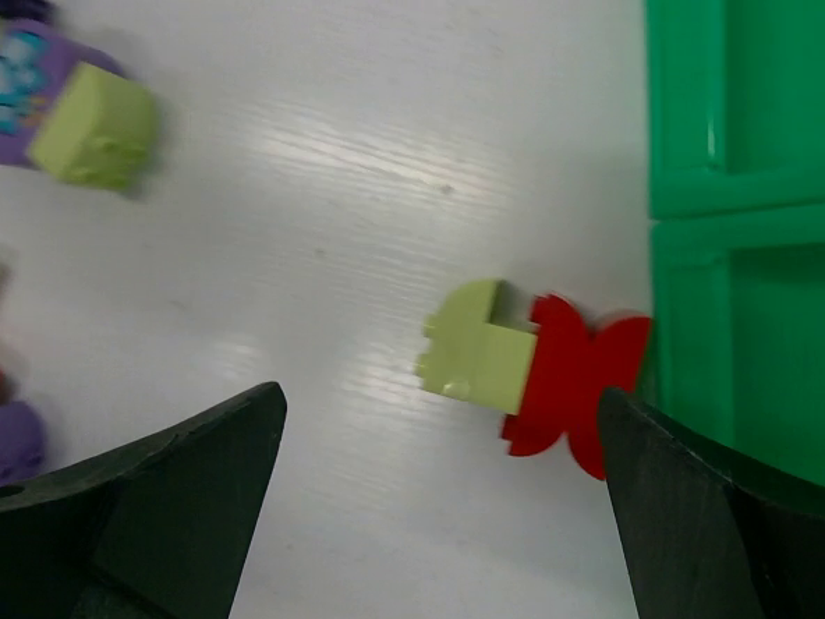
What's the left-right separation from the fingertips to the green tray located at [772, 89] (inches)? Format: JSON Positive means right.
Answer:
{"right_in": 5}
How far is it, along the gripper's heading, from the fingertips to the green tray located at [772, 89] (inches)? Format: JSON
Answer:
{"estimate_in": 5}
